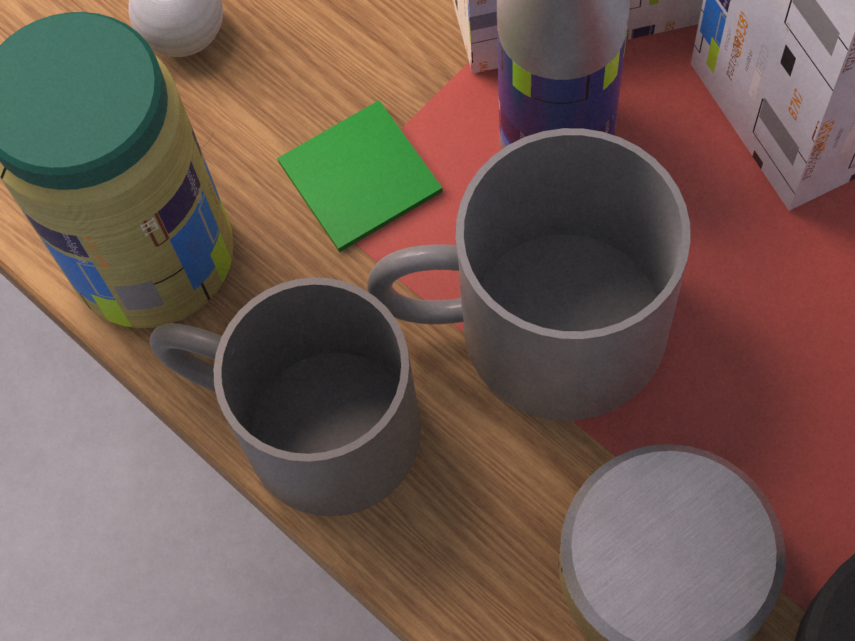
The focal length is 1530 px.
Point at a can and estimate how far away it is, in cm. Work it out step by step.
Location: (670, 549)
Endpoints: (561, 542), (784, 542)
Span in pixels = 784 - 561 = 223 px
Actual span ≈ 8.4 cm
Depth = focal length × actual span / span in pixels = 1530 × 8.4 / 223 = 57.6 cm
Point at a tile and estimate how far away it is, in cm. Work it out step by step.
Location: (360, 175)
Endpoints: (308, 205), (411, 145)
Span in pixels = √((411 - 308)² + (205 - 145)²) = 119 px
Actual span ≈ 5.4 cm
Depth = focal length × actual span / span in pixels = 1530 × 5.4 / 119 = 69.4 cm
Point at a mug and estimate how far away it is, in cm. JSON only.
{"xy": [558, 268], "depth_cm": 65.7}
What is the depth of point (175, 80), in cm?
70.9
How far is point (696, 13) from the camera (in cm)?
69.5
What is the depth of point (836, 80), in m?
0.566
